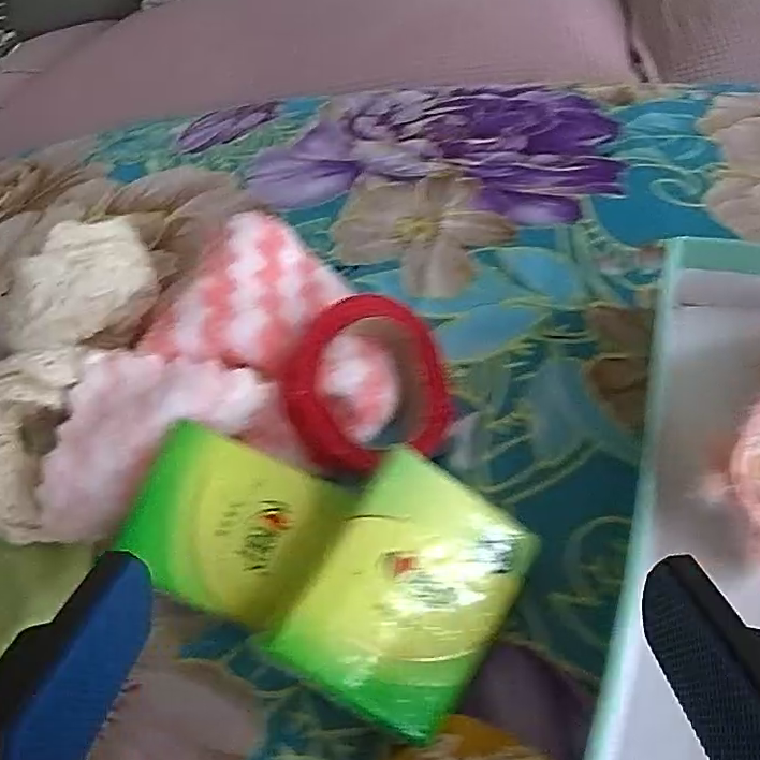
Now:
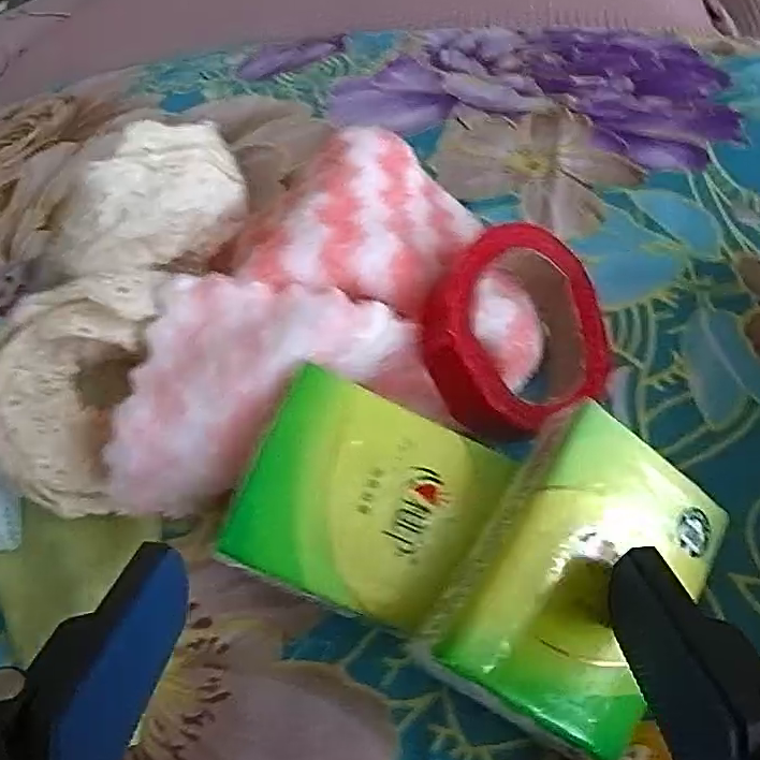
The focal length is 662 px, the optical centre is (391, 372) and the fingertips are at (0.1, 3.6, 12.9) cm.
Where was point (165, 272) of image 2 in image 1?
[85, 346]
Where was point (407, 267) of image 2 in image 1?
[274, 337]
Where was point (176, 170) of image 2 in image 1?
[88, 263]
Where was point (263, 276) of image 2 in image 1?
[157, 349]
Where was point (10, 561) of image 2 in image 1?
out of view
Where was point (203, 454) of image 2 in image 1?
[107, 492]
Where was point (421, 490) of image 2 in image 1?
[268, 518]
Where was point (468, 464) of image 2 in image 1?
[311, 497]
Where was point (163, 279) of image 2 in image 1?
[81, 353]
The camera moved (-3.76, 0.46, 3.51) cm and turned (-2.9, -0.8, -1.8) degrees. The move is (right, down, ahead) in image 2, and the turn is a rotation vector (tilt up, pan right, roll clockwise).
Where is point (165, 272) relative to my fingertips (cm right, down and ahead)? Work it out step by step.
In image 1: (85, 346)
Lens distortion: too large to triangulate
Depth ≈ 16.6 cm
Right of the camera ≈ -6.0 cm
Down from the camera ≈ -2.7 cm
From the fingertips = (right, down, depth) − fingertips = (-6.0, -2.7, 16.6) − (0.1, 3.6, 12.9) = (-6.1, -6.3, 3.7) cm
Is that point where the fingertips would close? no
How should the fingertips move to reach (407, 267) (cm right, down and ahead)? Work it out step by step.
In image 1: (274, 337)
Lens distortion: small
Without the rotation = (274, 337) rotated by (2.9, 0.8, 1.8) degrees = (285, 300)
Parallax in x = 285 − 407 = -122 px
Pixels from centre = 285 − 391 = -106 px
Depth = (focal length × move right − pixels from centre × move ahead) / parallax = (662 × (-3.76) − (-106) × 3.51) / (-122) = (-2489.12 − (-372.06)) / (-122) = -2117.06 / (-122) = 17.4 cm
Right of the camera = (x − centre x) × depth / focal length = (407 − 391) × 17.4 / 662 = 0.4 cm
Down from the camera = (y − centre y) × depth / focal length = (267 − 372) × 17.4 / 662 = -2.8 cm
From the fingertips = (right, down, depth) − fingertips = (0.4, -2.8, 17.4) − (0.1, 3.6, 12.9) = (0.3, -6.4, 4.5) cm
Is that point where the fingertips would close? no
